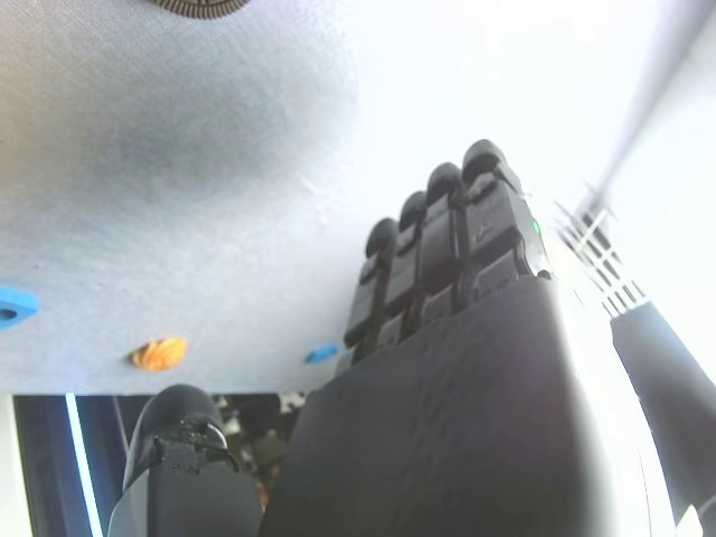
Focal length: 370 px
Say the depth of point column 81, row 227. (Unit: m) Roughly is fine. 0.18
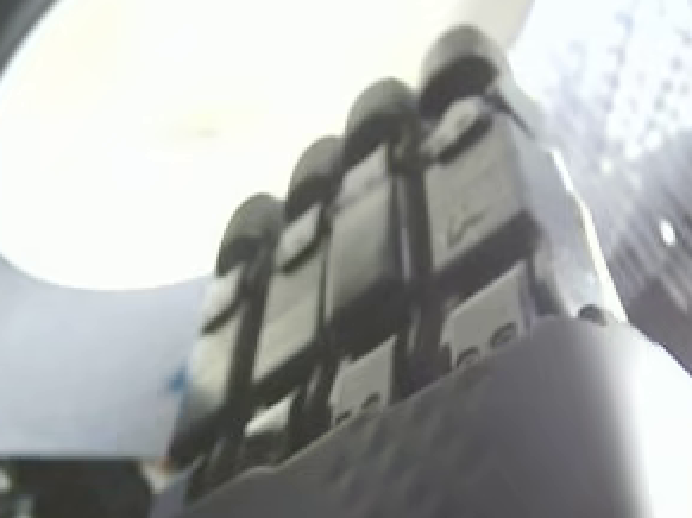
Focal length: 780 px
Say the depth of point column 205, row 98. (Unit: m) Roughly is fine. 0.28
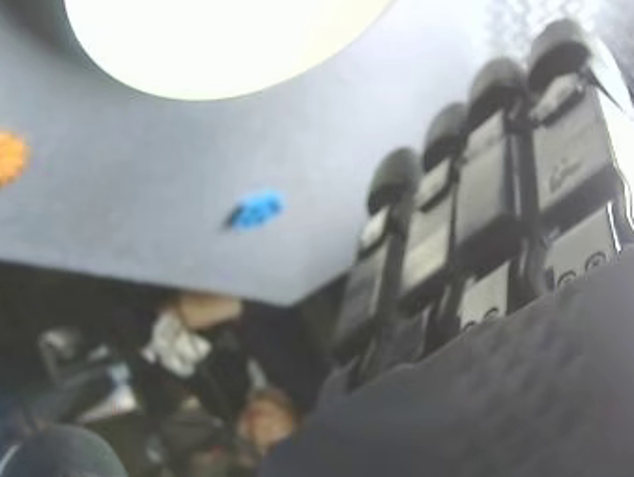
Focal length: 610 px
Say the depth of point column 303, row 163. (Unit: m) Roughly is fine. 0.57
